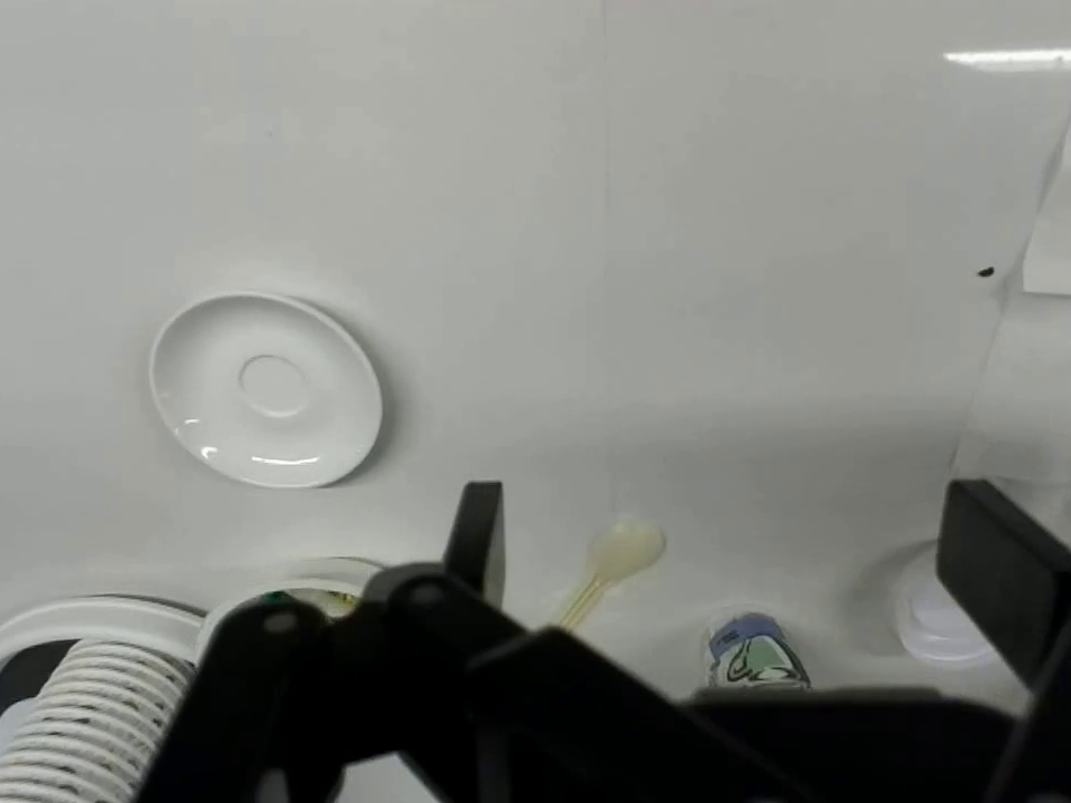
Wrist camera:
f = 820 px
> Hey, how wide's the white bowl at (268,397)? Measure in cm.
11.9 cm or so.
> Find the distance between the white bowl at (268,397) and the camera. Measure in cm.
44.0 cm or so.
